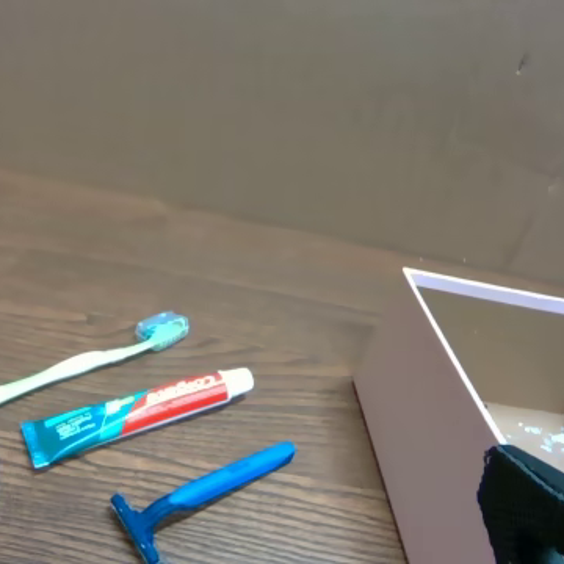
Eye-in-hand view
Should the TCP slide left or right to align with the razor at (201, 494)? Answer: Left.
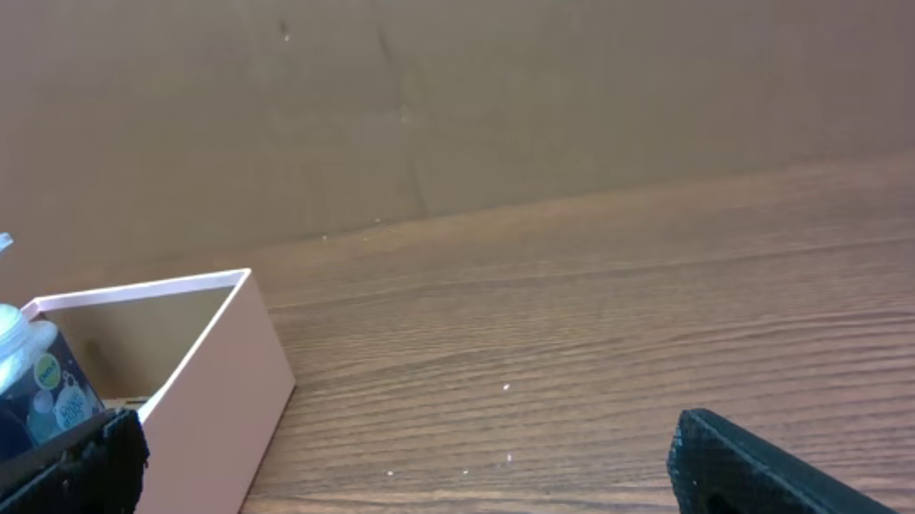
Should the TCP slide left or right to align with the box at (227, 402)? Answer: Left.
